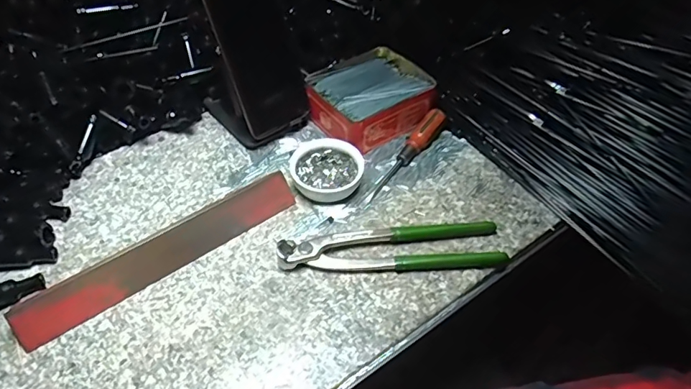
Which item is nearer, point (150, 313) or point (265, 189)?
point (150, 313)

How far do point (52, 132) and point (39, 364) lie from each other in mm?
241

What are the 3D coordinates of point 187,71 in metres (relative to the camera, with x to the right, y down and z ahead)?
(-0.182, -0.141, 0.548)

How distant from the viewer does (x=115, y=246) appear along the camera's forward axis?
436 mm

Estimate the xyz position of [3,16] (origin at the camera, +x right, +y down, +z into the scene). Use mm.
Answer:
(-389, -203, 526)

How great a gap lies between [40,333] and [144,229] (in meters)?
0.12

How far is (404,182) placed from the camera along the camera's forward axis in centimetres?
50.8

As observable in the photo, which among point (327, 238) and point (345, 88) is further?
point (345, 88)

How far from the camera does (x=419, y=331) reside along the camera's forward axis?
400 mm

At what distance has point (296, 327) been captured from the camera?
389 mm

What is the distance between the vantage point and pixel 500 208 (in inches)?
19.31

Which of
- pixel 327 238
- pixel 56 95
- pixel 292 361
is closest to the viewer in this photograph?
pixel 292 361

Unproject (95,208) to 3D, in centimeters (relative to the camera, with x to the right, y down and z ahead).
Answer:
(-25.2, 1.4, 46.8)

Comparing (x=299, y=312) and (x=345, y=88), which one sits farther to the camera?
(x=345, y=88)

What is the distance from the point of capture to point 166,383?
0.35 metres

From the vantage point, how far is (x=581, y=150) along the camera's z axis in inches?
20.31

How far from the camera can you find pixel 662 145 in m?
0.50

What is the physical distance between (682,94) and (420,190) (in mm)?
274

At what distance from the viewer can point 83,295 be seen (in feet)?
1.26

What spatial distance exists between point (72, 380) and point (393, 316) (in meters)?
0.26

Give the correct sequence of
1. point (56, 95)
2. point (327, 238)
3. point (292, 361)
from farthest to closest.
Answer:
point (56, 95) > point (327, 238) > point (292, 361)

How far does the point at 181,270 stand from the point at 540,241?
331mm

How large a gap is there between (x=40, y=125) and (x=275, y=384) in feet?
1.17
